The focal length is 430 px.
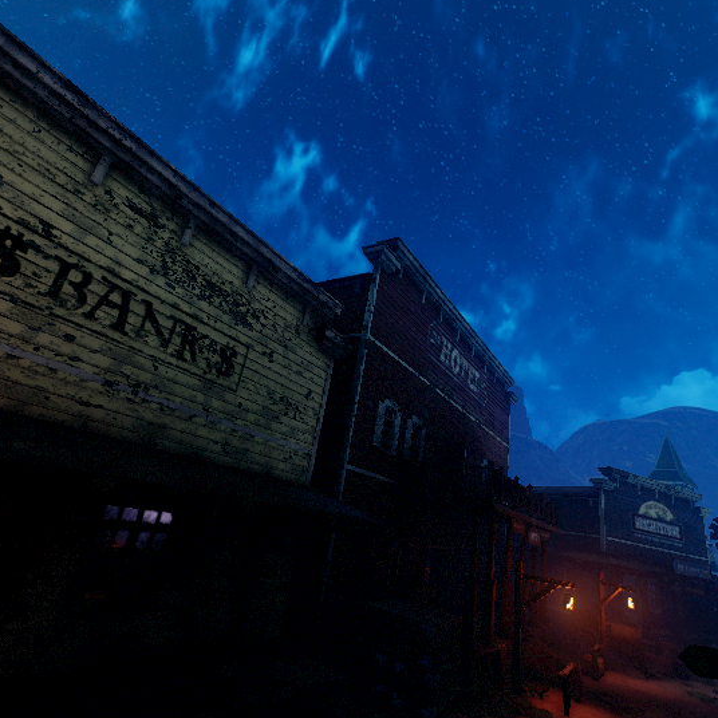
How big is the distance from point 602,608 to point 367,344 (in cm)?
1473

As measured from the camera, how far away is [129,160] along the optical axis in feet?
23.0

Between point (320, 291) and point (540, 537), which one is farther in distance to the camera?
point (540, 537)

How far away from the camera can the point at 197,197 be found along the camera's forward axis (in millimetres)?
7954

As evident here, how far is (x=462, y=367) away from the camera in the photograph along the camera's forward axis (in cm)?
2009

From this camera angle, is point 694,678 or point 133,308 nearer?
point 133,308

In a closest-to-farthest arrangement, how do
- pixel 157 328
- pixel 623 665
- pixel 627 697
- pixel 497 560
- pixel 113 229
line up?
1. pixel 113 229
2. pixel 157 328
3. pixel 627 697
4. pixel 623 665
5. pixel 497 560

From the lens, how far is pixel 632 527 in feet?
83.9

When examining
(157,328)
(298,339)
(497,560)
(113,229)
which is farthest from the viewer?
(497,560)

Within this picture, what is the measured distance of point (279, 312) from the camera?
10044 millimetres

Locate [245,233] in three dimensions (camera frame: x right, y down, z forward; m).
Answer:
(-2.38, -2.64, 8.90)

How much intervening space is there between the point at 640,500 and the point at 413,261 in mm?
22154

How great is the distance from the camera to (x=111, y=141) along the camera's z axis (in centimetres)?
678

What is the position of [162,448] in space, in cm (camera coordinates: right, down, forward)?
(-342, 154, 750)

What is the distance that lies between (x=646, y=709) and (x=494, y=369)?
14.5m

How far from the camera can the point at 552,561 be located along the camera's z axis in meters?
26.6

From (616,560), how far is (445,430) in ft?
42.3

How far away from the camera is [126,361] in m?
7.04

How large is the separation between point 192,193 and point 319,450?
772cm

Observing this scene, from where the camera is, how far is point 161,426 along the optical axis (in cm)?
751

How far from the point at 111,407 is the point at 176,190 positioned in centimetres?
400

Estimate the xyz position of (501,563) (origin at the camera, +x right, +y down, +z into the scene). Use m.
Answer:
(7.51, 10.72, 23.05)
